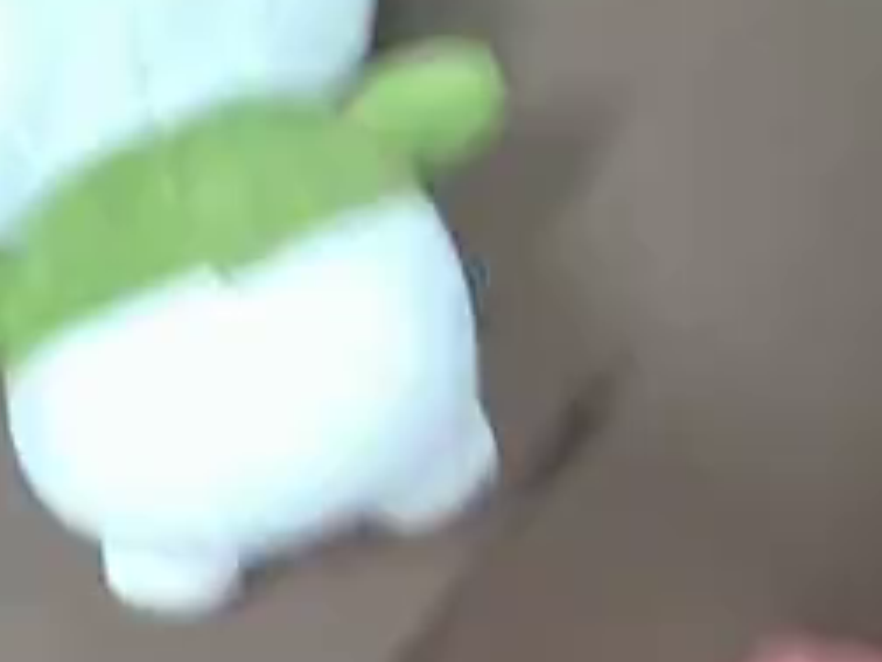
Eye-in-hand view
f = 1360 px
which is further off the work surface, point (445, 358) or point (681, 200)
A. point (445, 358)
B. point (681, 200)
A.
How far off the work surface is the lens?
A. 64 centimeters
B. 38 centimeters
B.
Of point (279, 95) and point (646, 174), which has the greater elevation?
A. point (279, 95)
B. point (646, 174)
A.
